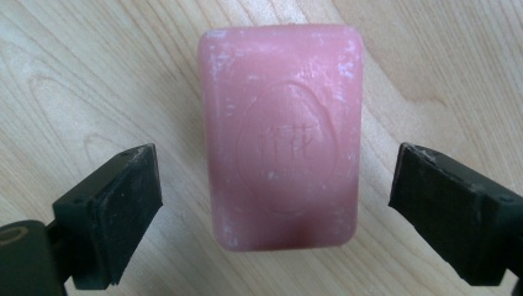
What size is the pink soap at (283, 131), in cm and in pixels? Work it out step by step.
Physical size: about 7.0 cm
Opposite edges: (279, 26), (289, 248)
Size in the image = sqrt((289 - 279)^2 + (248 - 26)^2) = 222 px
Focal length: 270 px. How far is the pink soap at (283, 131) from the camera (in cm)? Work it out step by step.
Depth = focal length * physical size / size in the image = 270 * 7.0 / 222 = 8.5 cm
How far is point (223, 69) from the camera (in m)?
0.077
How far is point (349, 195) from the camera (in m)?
0.086
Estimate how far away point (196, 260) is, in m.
0.121
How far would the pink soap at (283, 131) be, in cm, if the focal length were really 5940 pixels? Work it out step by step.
Depth = focal length * physical size / size in the image = 5940 * 7.0 / 222 = 187.3 cm
